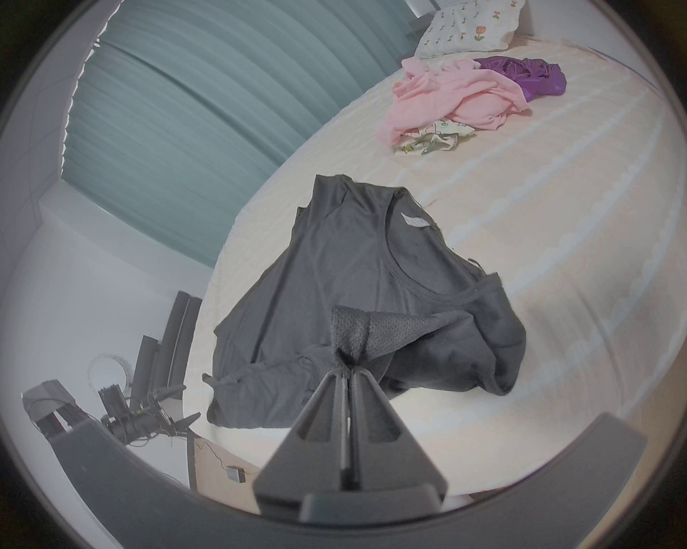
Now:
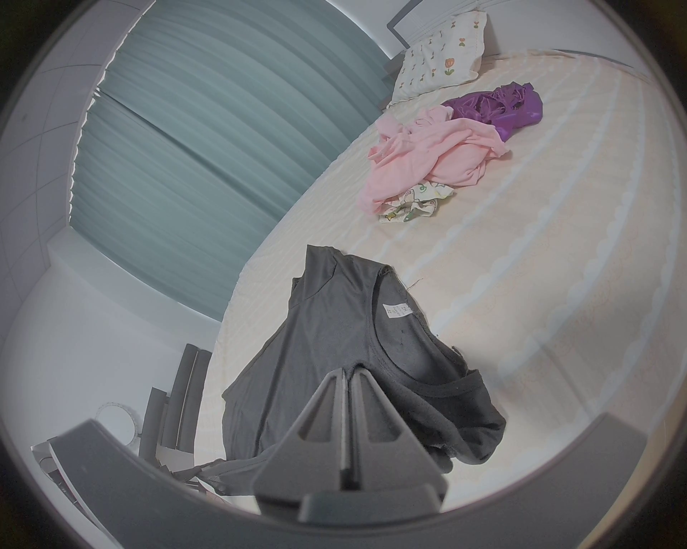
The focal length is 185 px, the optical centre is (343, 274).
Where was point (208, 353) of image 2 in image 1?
[199, 299]
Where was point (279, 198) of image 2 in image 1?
[283, 144]
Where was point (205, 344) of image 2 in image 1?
[197, 291]
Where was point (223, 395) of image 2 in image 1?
[215, 330]
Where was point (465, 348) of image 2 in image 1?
[481, 259]
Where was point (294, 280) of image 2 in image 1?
[299, 209]
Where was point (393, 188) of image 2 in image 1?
[414, 120]
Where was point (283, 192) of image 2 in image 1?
[289, 139]
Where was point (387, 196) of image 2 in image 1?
[408, 127]
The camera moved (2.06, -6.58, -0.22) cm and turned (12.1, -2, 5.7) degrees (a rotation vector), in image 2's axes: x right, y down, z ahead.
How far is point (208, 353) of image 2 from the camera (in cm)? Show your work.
Same point in image 1: (199, 299)
Lens distortion: too large to triangulate
Estimated depth ≈ 184.7 cm
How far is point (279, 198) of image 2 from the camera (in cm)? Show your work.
Same point in image 1: (283, 144)
Lens distortion: too large to triangulate
Estimated depth ≈ 146.0 cm
